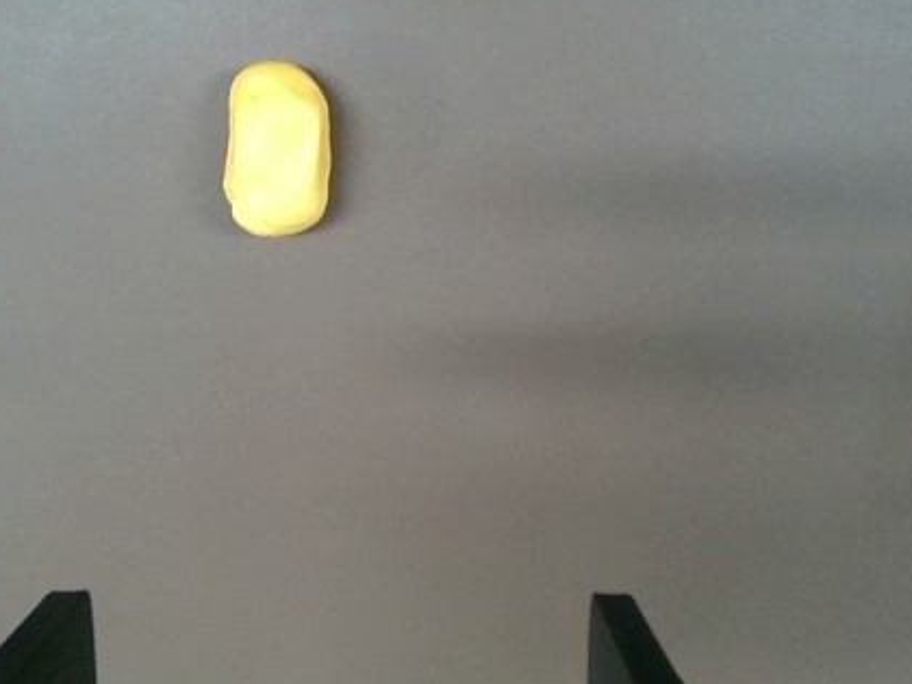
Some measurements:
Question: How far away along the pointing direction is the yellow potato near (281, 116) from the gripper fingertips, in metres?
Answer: Roughly 0.28 metres ahead of the tips.

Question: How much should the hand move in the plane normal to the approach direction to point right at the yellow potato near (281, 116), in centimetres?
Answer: It's 5 centimetres left and 15 centimetres up in the gripper's frame.

